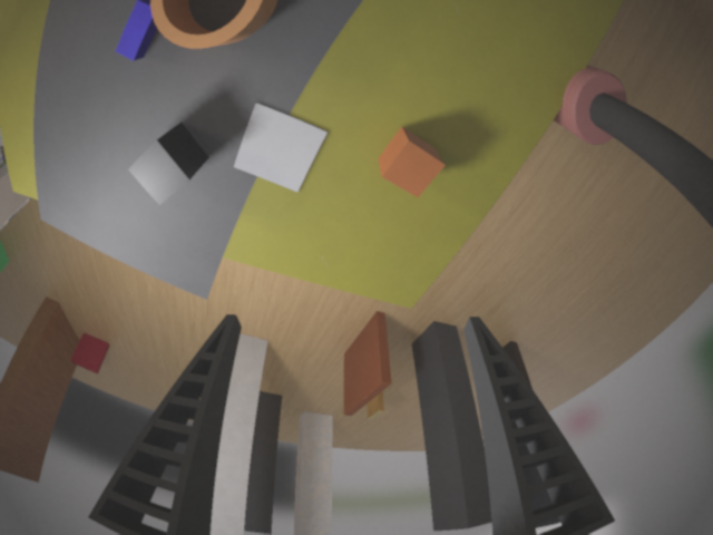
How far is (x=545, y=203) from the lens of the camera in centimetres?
122.5

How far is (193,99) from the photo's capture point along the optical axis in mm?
245

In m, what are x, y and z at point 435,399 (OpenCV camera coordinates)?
(0.432, 0.727, 1.542)

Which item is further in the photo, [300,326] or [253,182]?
[300,326]

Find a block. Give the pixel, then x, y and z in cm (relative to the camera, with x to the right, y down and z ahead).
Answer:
(168, 163), at (-17.6, -9.8, 23.8)

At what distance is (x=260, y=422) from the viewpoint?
2.313 metres

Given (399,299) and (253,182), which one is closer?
(253,182)

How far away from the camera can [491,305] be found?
1.732 meters

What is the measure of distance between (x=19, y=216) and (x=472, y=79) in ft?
8.195

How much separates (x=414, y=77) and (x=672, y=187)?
80.37 inches

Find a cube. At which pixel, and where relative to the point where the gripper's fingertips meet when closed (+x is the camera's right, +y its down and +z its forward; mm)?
[410, 163], offset (50, -118, 136)

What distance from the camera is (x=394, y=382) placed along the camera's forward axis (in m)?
2.408

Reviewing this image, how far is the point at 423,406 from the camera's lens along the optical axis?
161.6cm

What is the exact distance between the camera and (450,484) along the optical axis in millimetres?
1170

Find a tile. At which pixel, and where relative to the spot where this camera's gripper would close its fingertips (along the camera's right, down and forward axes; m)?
(279, 147), offset (-0.077, -0.145, 0.162)

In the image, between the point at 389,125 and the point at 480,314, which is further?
the point at 480,314

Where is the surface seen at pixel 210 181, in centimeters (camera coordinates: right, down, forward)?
(-16.6, -9.8, 31.1)

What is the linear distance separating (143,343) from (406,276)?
98.78 inches

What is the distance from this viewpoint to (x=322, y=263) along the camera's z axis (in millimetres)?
403

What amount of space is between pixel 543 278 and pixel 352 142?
1706 millimetres
